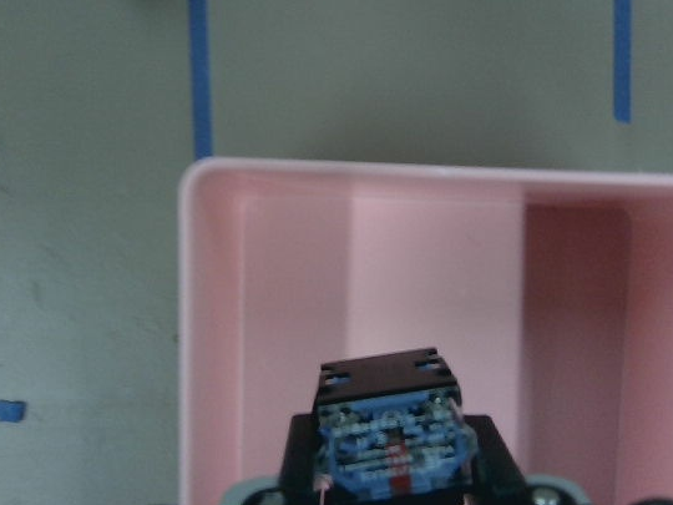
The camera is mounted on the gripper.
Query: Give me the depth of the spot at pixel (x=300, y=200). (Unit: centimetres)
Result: 31.4
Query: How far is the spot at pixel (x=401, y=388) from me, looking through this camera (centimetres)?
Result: 14.7
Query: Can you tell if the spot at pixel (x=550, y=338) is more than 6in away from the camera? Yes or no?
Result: yes
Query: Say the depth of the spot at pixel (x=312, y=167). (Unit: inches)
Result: 8.7
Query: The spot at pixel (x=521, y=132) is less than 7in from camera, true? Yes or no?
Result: no
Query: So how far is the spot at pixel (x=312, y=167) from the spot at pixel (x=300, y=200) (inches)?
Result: 3.7
